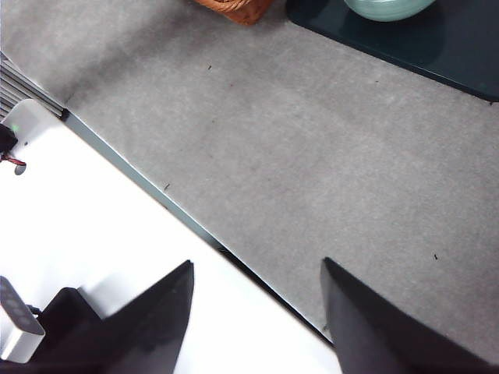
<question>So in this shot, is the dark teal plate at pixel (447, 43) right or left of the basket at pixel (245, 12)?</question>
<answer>Right</answer>
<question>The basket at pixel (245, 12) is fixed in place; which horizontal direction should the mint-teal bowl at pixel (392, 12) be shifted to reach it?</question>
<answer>Left</answer>
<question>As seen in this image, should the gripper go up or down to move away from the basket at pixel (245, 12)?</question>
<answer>Down</answer>
